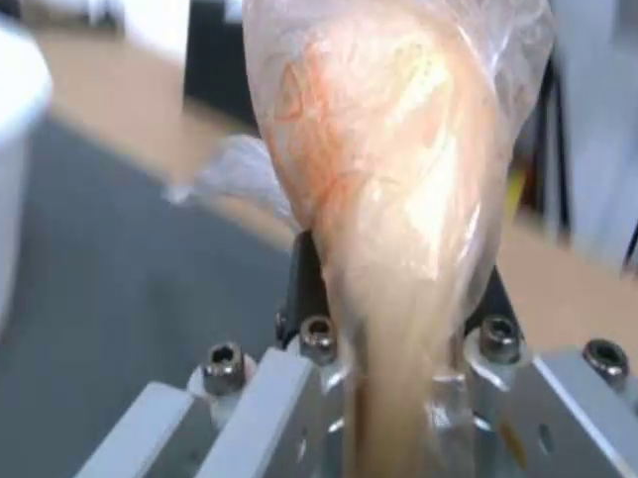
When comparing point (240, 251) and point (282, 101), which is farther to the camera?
point (240, 251)

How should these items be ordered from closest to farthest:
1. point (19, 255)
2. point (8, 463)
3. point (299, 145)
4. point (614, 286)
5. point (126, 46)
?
point (299, 145), point (8, 463), point (19, 255), point (614, 286), point (126, 46)

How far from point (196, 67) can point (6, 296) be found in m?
0.330

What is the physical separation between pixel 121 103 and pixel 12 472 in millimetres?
364

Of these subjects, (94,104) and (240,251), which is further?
(94,104)

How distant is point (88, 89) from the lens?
0.507m

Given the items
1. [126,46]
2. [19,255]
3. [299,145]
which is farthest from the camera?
[126,46]

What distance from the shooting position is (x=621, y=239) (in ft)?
7.945

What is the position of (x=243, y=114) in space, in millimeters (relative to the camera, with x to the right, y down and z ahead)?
(-79, -100, 513)

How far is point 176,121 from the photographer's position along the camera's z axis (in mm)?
496

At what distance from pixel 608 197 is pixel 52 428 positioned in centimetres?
273.8

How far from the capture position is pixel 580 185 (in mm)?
2458

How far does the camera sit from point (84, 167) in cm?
37.8

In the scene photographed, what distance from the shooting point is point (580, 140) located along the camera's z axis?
241.2cm

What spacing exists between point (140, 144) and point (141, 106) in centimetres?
8.2

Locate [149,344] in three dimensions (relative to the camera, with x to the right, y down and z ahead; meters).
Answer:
(-0.087, 0.041, 0.253)

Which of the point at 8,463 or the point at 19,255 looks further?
the point at 19,255

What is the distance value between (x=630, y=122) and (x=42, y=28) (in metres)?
2.523

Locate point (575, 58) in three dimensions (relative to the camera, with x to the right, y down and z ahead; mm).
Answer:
(1289, -679, 2339)

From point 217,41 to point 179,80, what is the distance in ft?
0.398

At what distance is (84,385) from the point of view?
226mm

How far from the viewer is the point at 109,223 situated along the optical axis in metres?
0.327

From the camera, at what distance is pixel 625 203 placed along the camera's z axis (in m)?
2.378
